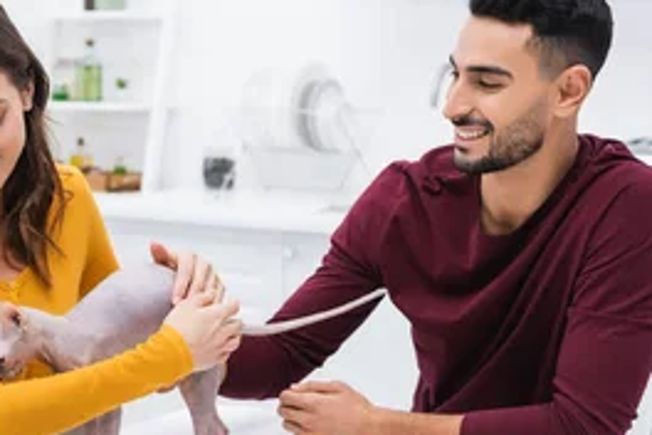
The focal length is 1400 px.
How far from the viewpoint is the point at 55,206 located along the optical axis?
198 centimetres

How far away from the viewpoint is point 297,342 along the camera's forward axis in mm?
2111

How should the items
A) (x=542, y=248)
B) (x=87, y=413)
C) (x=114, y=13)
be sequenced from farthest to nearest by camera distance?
1. (x=114, y=13)
2. (x=542, y=248)
3. (x=87, y=413)

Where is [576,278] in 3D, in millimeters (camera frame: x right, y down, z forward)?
(332, 82, 1918)

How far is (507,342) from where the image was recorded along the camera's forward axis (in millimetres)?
1980

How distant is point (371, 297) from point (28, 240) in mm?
507

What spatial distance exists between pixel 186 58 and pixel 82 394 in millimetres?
3109

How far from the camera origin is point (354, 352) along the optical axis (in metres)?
3.79

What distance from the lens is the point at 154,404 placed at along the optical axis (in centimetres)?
414

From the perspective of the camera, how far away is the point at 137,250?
4.19 metres

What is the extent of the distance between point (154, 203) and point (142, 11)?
0.79m

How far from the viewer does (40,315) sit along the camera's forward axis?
1.68 metres

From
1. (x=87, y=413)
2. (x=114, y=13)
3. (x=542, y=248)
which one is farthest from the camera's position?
(x=114, y=13)

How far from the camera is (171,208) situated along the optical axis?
13.4 ft

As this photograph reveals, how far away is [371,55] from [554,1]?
2352 mm

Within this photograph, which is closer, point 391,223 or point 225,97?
point 391,223

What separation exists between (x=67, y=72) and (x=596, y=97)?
185cm

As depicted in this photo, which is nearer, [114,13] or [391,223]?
[391,223]

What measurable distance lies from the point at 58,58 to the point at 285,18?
0.89 m

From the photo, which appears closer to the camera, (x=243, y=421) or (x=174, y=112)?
(x=243, y=421)

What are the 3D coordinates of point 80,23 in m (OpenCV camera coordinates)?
(-0.84, -0.67, 4.82)

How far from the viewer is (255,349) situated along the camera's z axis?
2.07 m

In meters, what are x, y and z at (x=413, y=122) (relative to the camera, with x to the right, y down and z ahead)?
(0.26, -0.28, 4.27)
